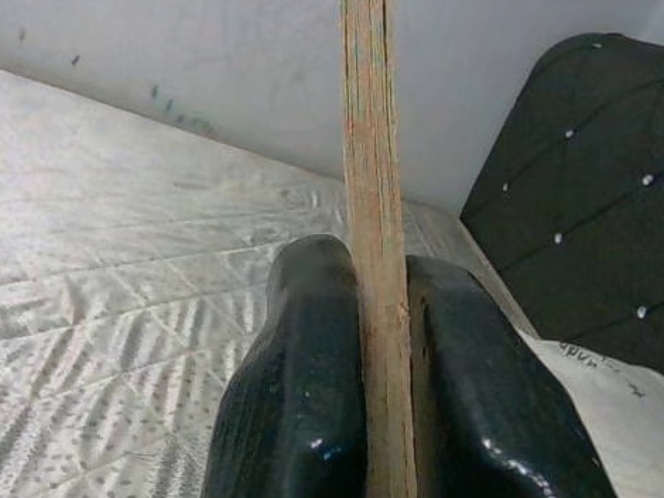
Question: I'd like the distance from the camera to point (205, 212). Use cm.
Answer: Maybe 102.9 cm.

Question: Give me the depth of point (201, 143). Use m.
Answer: I'd say 1.319 m.

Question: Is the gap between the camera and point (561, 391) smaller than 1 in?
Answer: No.

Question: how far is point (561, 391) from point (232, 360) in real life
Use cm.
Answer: 67.8 cm or so.

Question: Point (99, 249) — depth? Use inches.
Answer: 32.0 in from the camera.

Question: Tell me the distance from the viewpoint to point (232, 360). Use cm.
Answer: About 71.5 cm.

